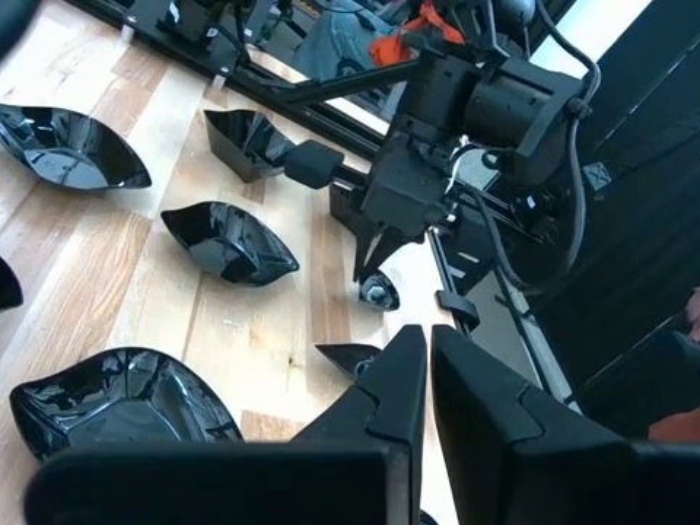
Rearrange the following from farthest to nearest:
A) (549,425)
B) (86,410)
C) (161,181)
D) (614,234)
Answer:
(614,234) → (161,181) → (86,410) → (549,425)

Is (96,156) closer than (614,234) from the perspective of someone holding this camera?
Yes

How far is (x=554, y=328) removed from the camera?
92.54 inches

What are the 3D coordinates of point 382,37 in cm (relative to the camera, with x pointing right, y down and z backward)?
(14.0, -94.1, -197.0)

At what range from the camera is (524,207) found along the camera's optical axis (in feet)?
2.650

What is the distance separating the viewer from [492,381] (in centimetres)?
7.4

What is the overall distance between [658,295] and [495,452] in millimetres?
2284

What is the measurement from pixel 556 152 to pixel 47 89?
1.396 feet

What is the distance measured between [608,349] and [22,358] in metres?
2.279

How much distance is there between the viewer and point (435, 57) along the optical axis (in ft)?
1.140

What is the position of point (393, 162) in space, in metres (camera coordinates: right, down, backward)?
(0.034, -0.077, -0.363)

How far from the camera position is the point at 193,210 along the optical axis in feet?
1.235

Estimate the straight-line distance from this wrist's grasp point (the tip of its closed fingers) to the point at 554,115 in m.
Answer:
0.257

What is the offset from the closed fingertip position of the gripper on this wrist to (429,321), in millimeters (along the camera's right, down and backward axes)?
(66, 42, -388)

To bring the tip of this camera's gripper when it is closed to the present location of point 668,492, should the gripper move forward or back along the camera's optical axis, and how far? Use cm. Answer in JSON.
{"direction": "back", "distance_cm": 7.4}

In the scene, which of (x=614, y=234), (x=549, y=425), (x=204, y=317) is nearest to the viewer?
(x=549, y=425)

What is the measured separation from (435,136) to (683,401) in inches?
76.65

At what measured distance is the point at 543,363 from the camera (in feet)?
7.446

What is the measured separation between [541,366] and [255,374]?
2229mm

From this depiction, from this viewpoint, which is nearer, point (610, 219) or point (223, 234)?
point (223, 234)

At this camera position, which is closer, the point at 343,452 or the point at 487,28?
the point at 343,452

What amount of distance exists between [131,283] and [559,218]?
0.676 meters

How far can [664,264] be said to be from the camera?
194.4 cm

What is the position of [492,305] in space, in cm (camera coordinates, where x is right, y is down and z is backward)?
(76.1, 23.0, -246.8)

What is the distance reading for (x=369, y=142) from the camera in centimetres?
69.2

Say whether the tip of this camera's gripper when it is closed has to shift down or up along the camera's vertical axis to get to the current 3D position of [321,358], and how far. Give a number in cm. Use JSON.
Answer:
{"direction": "down", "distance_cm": 5.6}

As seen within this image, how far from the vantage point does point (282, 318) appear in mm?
384
